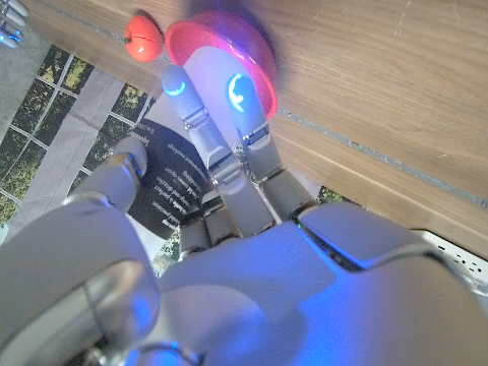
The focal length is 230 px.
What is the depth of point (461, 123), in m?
0.226
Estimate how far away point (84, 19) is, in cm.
50.2
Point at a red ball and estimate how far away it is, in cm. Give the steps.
Pixel: (143, 36)
Opposite edges: (126, 47), (159, 29)
Apparent span = √((159 − 126)² + (47 − 29)²) = 38 px
Physical span ≈ 5.7 cm
Distance from the camera = focal length × physical span / apparent span = 230 × 5.7 / 38 = 34.5 cm
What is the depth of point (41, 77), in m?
0.857
